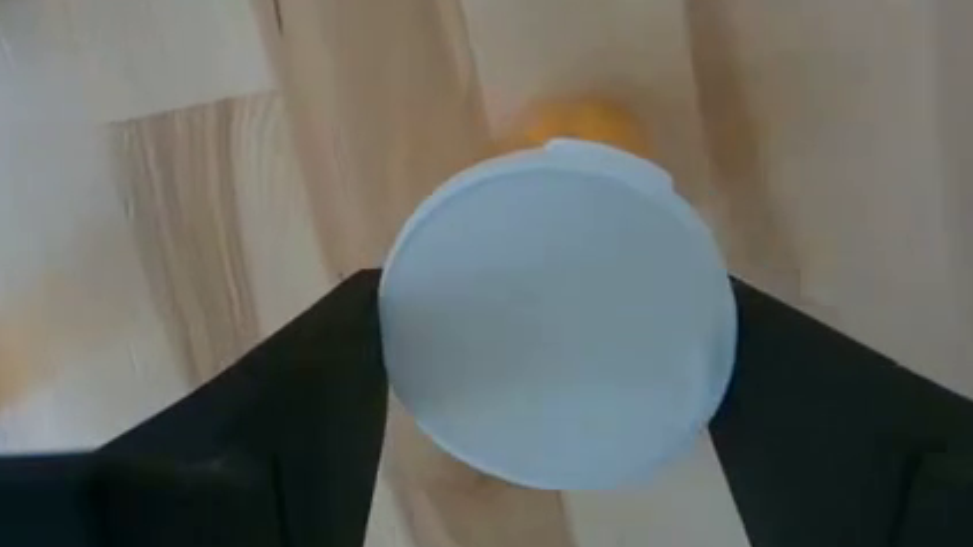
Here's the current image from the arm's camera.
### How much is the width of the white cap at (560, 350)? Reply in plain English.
Measured across, the white cap at (560, 350) comes to 4.5 cm.

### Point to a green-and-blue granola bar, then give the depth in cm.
I can't answer that: there isn't a green-and-blue granola bar in the photo.

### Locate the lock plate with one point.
I don't see the lock plate anywhere in the frame.

